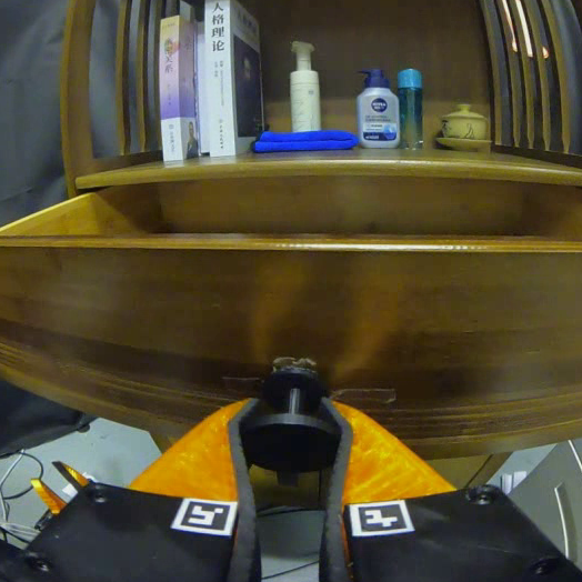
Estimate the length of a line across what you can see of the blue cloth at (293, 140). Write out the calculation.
True size ≈ 13.1 cm
Endpoints: (256, 142), (356, 139)
Size in the image = √((356 − 256)² + (142 − 139)²) = 100 px
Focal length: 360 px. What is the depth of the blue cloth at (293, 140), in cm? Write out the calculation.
Depth = focal length × true size ÷ size in the image = 360 × 13.1 ÷ 100 = 47.2 cm
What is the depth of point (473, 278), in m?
0.12
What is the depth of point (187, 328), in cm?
14.4
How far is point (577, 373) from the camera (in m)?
0.13
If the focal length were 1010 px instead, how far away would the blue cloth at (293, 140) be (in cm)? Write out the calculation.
Depth = focal length × true size ÷ size in the image = 1010 × 13.1 ÷ 100 = 132.3 cm
